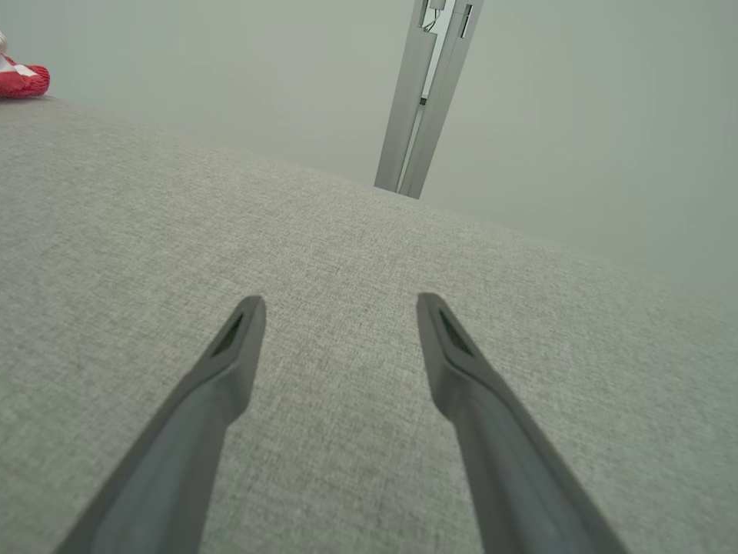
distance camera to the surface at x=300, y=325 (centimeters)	14.2
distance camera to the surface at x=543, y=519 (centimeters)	5.6
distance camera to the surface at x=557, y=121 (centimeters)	49.9
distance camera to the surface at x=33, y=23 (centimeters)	62.8
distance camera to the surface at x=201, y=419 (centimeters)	6.7
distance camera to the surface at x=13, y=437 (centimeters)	8.7
